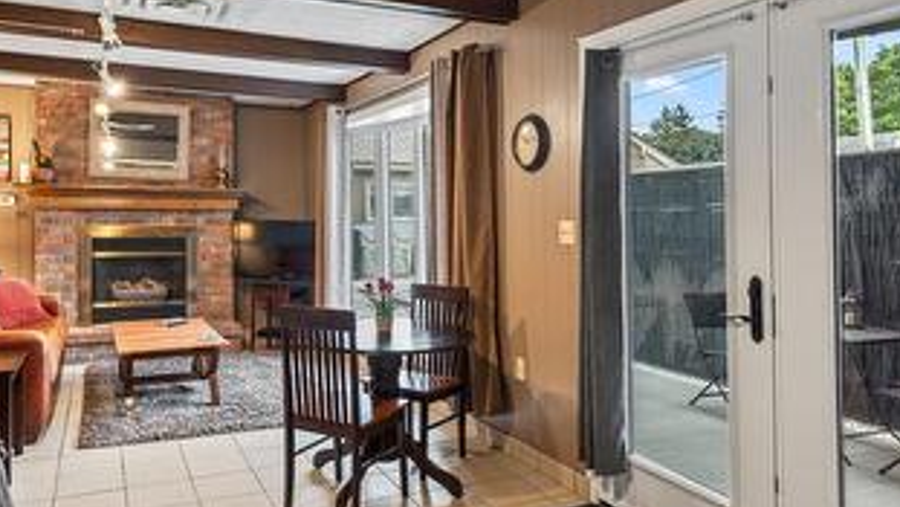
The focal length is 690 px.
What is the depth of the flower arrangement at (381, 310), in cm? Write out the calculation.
Opposite edges: (367, 280), (388, 335)
Actual size ≈ 30.9 cm
Size in pixels = √((388 - 367)² + (335 - 280)²) = 59 px
Distance from the camera = focal length × actual size / size in pixels = 690 × 30.9 / 59 = 361.4 cm
